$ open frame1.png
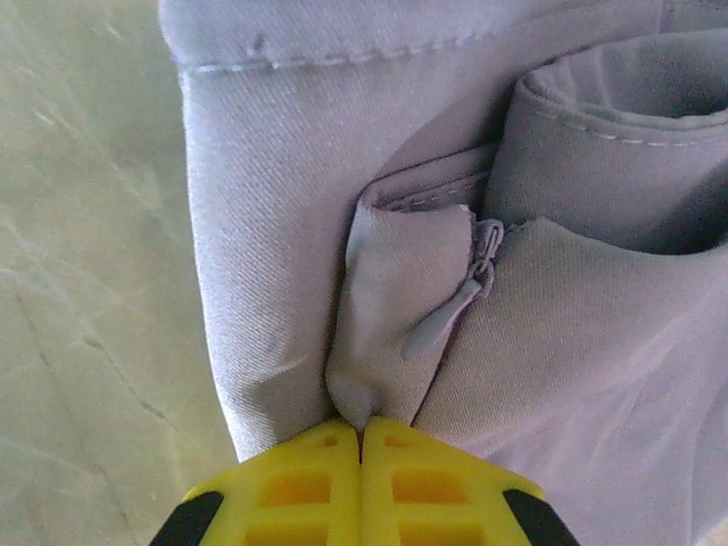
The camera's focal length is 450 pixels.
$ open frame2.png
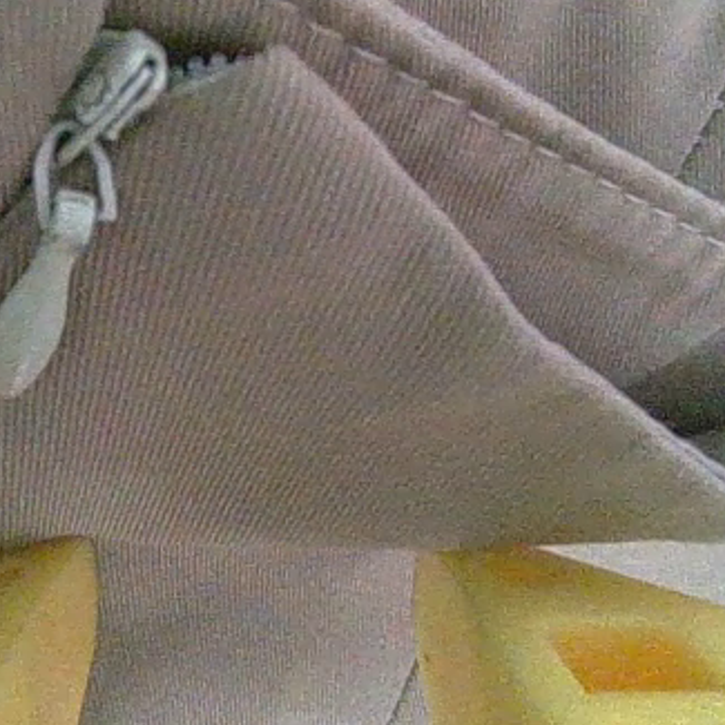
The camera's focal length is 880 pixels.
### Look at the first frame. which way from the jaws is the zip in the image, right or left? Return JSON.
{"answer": "right"}

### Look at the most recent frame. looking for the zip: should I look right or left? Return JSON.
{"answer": "left"}

